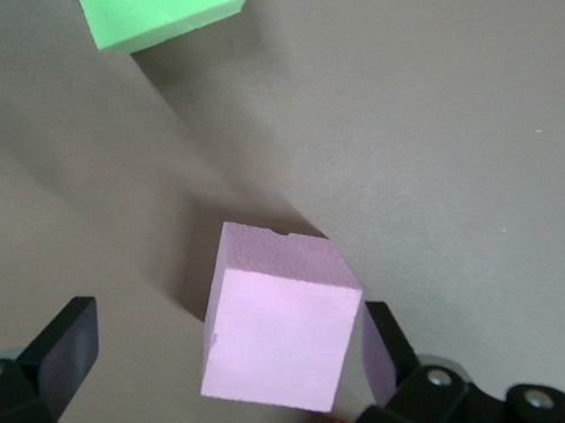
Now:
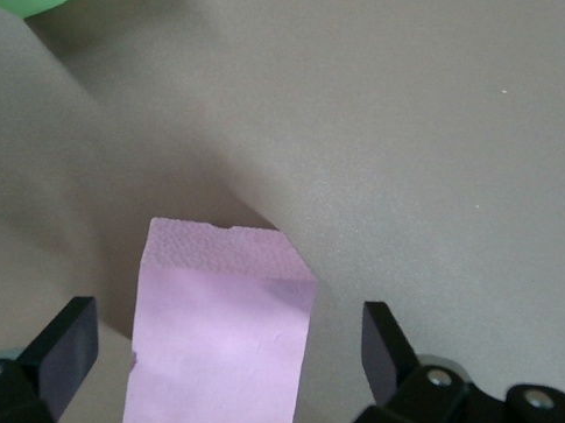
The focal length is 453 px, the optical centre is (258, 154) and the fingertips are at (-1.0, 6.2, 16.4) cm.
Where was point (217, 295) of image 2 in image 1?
[280, 294]
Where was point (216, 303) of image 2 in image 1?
[278, 300]
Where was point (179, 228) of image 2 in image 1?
[248, 234]
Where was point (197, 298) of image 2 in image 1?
[264, 295]
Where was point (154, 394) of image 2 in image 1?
[227, 368]
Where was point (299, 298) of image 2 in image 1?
[346, 301]
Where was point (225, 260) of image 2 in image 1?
[289, 267]
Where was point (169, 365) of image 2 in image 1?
[240, 346]
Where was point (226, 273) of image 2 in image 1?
[290, 278]
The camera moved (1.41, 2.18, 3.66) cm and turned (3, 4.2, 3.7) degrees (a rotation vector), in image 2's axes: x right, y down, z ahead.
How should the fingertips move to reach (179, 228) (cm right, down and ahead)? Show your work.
In image 1: (248, 234)
Lens distortion: small
Without the rotation = (248, 234) rotated by (-3, -4.2, -3.7) degrees = (220, 261)
Disparity in x = 220 - 179 = 41 px
Pixels from centre = 220 - 258 = -38 px
Depth = (focal length * move right - pixels from centre * move ahead) / disparity = (453 * 1.41 - (-38) * 3.66) / 41 = (638.73 - (-139.08)) / 41 = 777.81 / 41 = 19.0 cm
Right of the camera = (x - centre x) * depth / focal length = (179 - 258) * 19.0 / 453 = -3.3 cm
Down from the camera = (y - centre y) * depth / focal length = (228 - 154) * 19.0 / 453 = 3.1 cm
From the fingertips = (right, down, depth) - fingertips = (-3.3, 3.1, 19.0) - (-1.0, 6.2, 16.4) = (-2.3, -3.1, 2.6) cm
Would the fingertips close on that exact spot? no
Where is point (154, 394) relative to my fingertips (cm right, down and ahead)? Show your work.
In image 1: (227, 368)
Lens distortion: small
Without the rotation = (227, 368) rotated by (-3, -4.2, -3.7) degrees = (207, 402)
Disparity in x = 207 - 154 = 53 px
Pixels from centre = 207 - 258 = -51 px
Depth = (focal length * move right - pixels from centre * move ahead) / disparity = (453 * 1.41 - (-51) * 3.66) / 53 = (638.73 - (-186.66)) / 53 = 825.39 / 53 = 15.6 cm
Right of the camera = (x - centre x) * depth / focal length = (154 - 258) * 15.6 / 453 = -3.6 cm
Down from the camera = (y - centre y) * depth / focal length = (394 - 154) * 15.6 / 453 = 8.3 cm
From the fingertips = (right, down, depth) - fingertips = (-3.6, 8.3, 15.6) - (-1.0, 6.2, 16.4) = (-2.6, 2.1, -0.8) cm
Would the fingertips close on that exact spot? no
